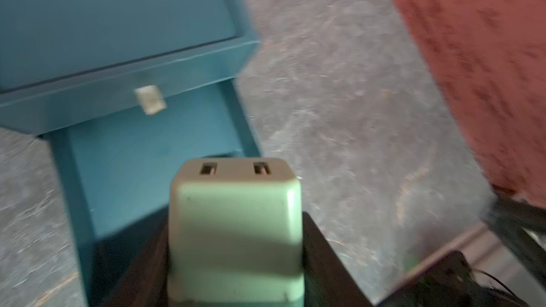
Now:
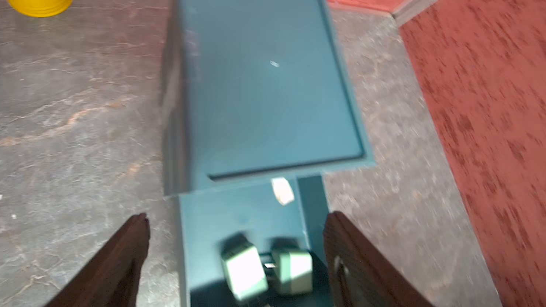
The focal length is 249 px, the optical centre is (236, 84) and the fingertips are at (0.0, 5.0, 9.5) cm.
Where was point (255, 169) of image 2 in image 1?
[75, 73]
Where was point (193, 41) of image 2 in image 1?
out of view
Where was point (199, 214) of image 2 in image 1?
[96, 155]
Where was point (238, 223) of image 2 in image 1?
[159, 156]
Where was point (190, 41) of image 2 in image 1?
out of view
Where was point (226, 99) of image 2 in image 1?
out of view
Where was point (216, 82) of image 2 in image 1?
out of view
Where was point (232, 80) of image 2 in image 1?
out of view
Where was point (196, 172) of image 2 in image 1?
out of view
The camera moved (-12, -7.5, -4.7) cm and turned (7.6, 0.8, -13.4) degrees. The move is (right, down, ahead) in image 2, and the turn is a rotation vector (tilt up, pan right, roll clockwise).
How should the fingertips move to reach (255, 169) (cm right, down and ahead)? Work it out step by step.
In image 1: (75, 73)
Lens distortion: small
Without the rotation = (75, 73) rotated by (-7.6, -0.8, 13.4) degrees = (74, 68)
Disparity in x = 74 - 255 = -181 px
Pixels from centre = 74 - 236 = -162 px
Depth = (focal length * move right - pixels from centre * move ahead) / disparity = (249 * (-12) - (-162) * (-4.7)) / (-181) = (-2988 - 761.4) / (-181) = -3749.4 / (-181) = 20.7 cm
Right of the camera: about 1.6 cm
Down from the camera: about 6.6 cm
From the fingertips = (right, down, depth) - fingertips = (1.6, 6.6, 20.7) - (0.0, 5.0, 9.5) = (1.6, 1.6, 11.2) cm
Between the fingers? no
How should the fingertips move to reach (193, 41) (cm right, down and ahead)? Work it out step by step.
In image 1: out of view, so can't triangulate
Depth by eye: about 22.7 cm
Right of the camera: about -3.9 cm
Down from the camera: about -3.7 cm
From the fingertips = (right, down, depth) - fingertips = (-3.9, -3.7, 22.7) - (0.0, 5.0, 9.5) = (-3.9, -8.7, 13.2) cm
Between the fingers? no
